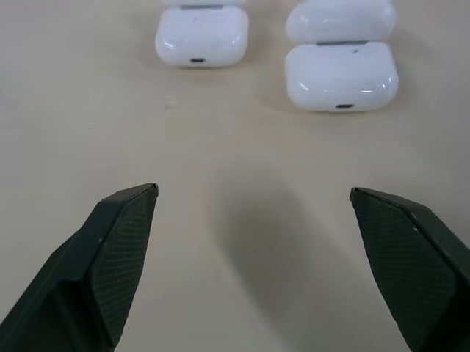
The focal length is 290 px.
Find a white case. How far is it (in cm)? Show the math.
Location: (338, 78)
Opposite edges: (286, 80), (396, 75)
Apparent size = sqrt((396 - 286)^2 + (80 - 75)^2) = 110 px
Physical size: about 5.3 cm
Depth = focal length * physical size / apparent size = 290 * 5.3 / 110 = 14.0 cm
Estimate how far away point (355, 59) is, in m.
0.14
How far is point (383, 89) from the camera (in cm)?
13.7
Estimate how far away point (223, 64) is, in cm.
16.6
